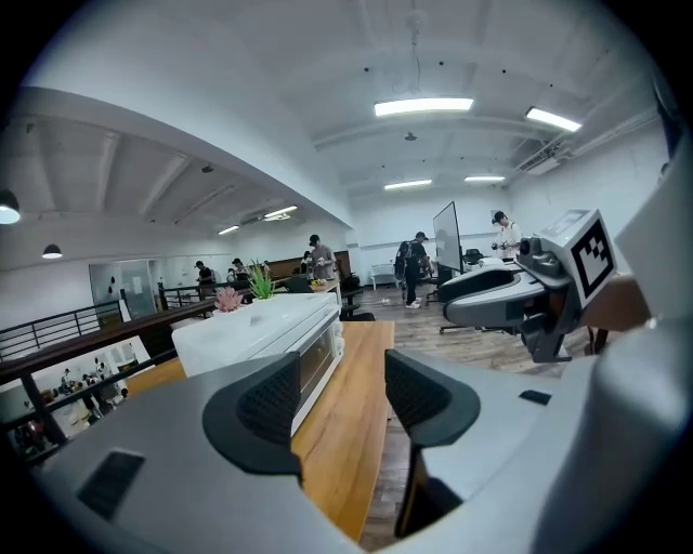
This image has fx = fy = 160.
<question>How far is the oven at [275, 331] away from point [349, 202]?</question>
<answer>5.37 metres</answer>
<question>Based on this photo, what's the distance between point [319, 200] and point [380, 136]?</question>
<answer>1.86 metres</answer>
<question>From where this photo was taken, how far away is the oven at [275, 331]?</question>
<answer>0.27 metres</answer>
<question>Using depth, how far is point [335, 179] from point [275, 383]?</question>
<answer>4.56 metres</answer>
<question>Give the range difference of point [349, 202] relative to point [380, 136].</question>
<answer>2.36 metres</answer>
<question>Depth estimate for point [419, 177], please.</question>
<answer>4.25 metres</answer>
